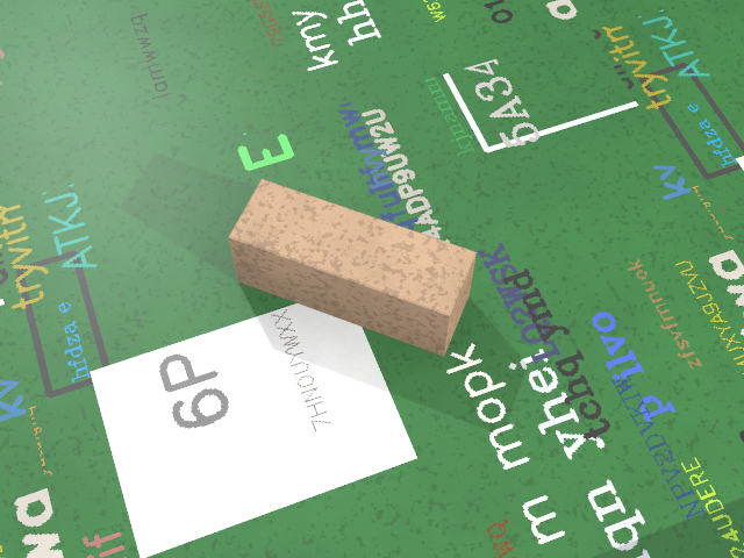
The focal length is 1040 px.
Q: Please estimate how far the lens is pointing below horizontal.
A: 60 degrees
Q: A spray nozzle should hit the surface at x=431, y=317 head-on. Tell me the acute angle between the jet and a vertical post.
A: 90 degrees
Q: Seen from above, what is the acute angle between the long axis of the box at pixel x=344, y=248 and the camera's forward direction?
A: 68 degrees
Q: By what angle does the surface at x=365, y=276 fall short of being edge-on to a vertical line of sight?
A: 90 degrees
